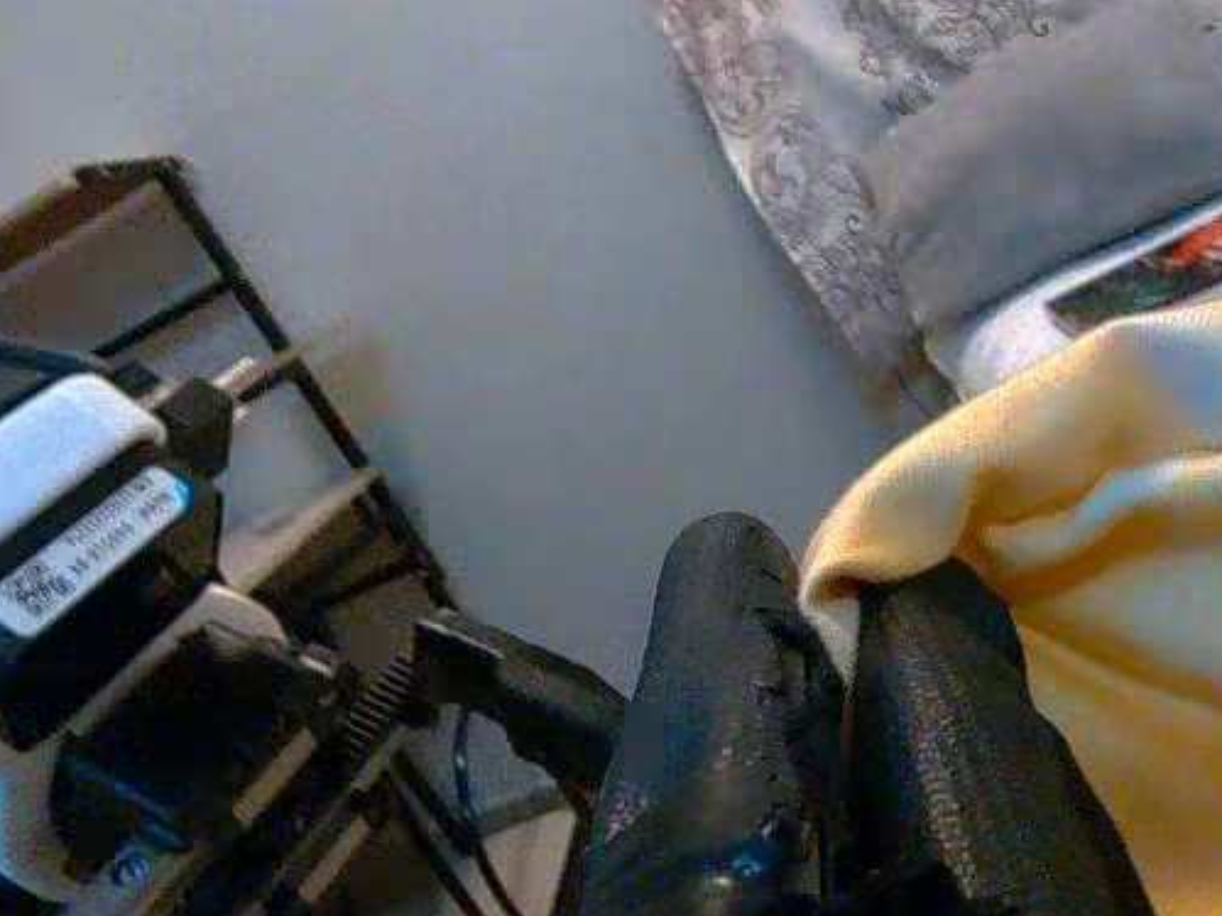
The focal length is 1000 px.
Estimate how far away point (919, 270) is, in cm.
95.8
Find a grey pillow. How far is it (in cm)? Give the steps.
Location: (1201, 89)
Opposite edges: (1071, 29), (1152, 221)
Span in pixels = √((1152 − 1071)² + (221 − 29)²) = 208 px
Real span ≈ 18.6 cm
Depth = focal length × real span / span in pixels = 1000 × 18.6 / 208 = 89.4 cm
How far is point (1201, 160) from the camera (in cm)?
85.3
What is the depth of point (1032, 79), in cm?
89.1
